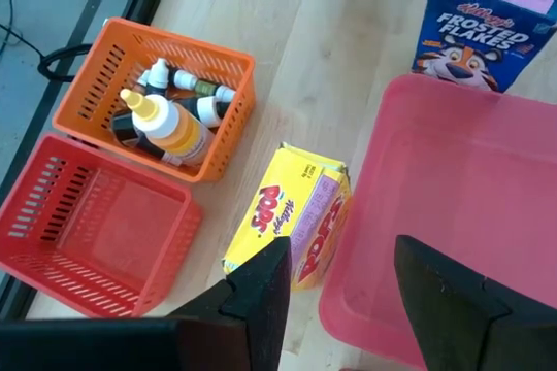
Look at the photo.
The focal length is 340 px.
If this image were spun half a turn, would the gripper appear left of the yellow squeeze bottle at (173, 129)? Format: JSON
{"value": "yes"}
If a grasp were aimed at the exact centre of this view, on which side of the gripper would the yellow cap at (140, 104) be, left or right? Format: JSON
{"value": "left"}
